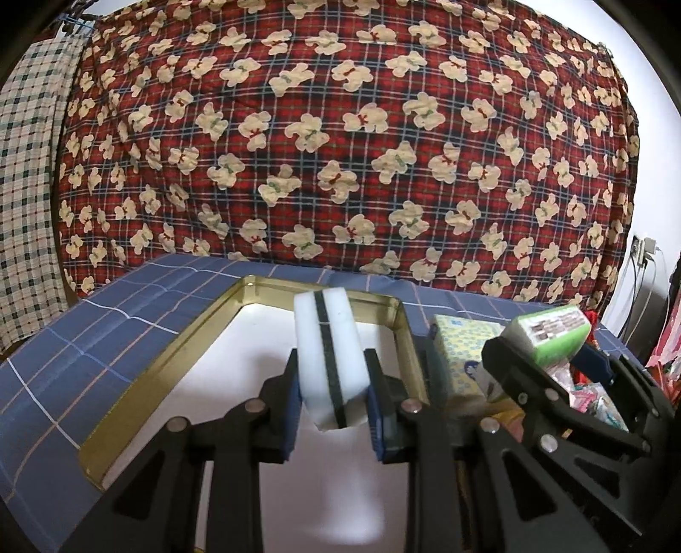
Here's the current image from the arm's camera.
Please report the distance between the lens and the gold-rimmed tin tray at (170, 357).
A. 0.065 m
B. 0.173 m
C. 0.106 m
B. 0.173 m
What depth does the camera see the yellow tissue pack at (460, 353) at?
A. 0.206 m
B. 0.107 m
A. 0.206 m
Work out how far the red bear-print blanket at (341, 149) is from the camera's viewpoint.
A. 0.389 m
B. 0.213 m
A. 0.389 m
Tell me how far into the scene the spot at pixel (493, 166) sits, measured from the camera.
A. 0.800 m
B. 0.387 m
B. 0.387 m
